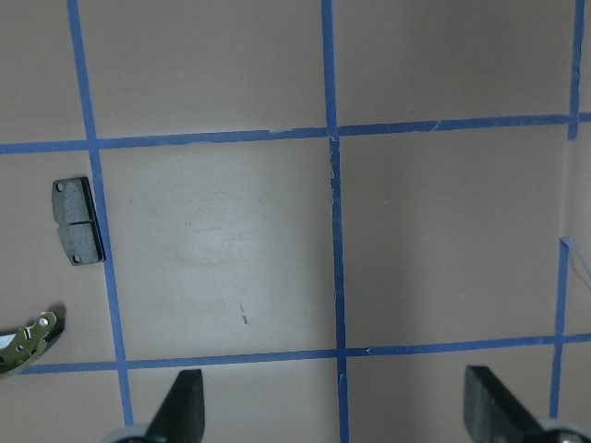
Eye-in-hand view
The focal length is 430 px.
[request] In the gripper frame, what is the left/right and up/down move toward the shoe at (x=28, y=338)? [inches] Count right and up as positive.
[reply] -12, -4
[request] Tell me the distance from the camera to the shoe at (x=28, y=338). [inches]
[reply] 17
